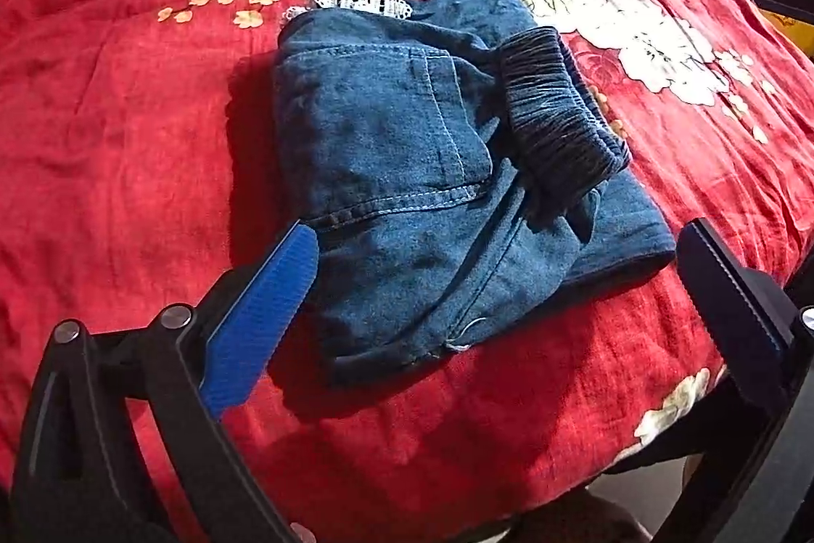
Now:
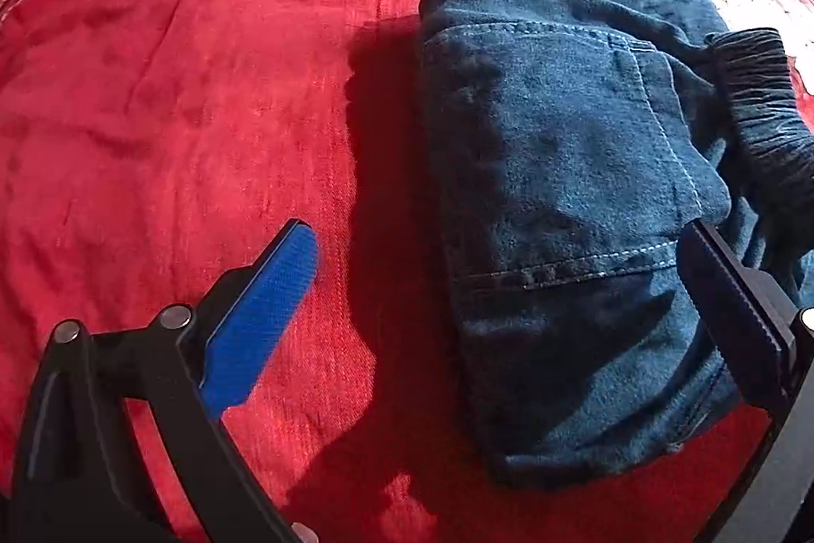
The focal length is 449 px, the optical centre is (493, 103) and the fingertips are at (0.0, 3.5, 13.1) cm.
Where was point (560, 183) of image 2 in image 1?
[353, 153]
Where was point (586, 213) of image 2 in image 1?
[370, 171]
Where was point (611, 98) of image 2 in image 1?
[402, 94]
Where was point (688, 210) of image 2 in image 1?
[450, 167]
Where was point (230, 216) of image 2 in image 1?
[147, 209]
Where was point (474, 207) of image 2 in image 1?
[301, 178]
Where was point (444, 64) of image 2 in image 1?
[285, 83]
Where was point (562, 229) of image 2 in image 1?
[354, 183]
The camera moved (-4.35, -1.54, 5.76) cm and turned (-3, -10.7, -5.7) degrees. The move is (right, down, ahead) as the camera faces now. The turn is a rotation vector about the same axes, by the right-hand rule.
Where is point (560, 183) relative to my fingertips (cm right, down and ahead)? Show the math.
In image 1: (353, 153)
Lens distortion: too large to triangulate
Depth by eye ≈ 12.5 cm
Right of the camera = (x − centre x) × depth / focal length = (560 − 493) × 12.5 / 449 = 1.9 cm
Down from the camera = (y − centre y) × depth / focal length = (183 − 103) × 12.5 / 449 = 2.2 cm
Offset = (right, down, depth) − fingertips = (1.9, 2.2, 12.5) − (0.0, 3.5, 13.1) = (1.9, -1.3, -0.6) cm
Between the fingers? maybe
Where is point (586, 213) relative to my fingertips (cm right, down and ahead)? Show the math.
In image 1: (370, 171)
Lens distortion: small
Without the rotation = (370, 171) rotated by (3, 10.7, 5.7) degrees = (452, 137)
Parallax in x = 452 − 586 = -134 px
Pixels from centre = 452 − 493 = -41 px
Depth = (focal length × move right − pixels from centre × move ahead) / parallax = (449 × (-4.35) − (-41) × 5.76) / (-134) = (-1953.15 − (-236.16)) / (-134) = -1716.99 / (-134) = 12.8 cm
Right of the camera ≈ 2.8 cm
Down from the camera ≈ 3.2 cm
Offset = (right, down, depth) − fingertips = (2.8, 3.2, 12.8) − (0.0, 3.5, 13.1) = (2.8, -0.3, -0.3) cm
Between the fingers? maybe
